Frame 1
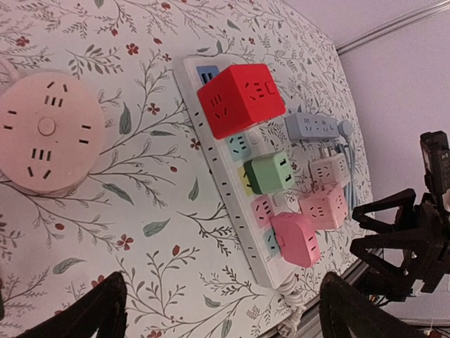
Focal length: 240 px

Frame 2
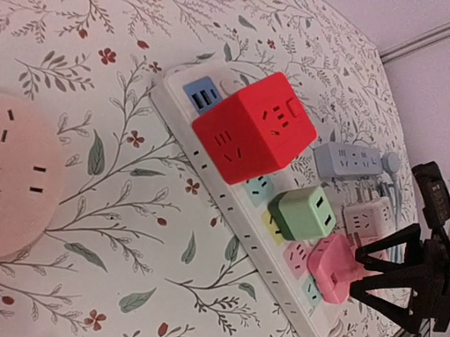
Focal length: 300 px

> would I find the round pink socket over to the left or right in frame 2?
left
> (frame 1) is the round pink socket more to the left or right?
left
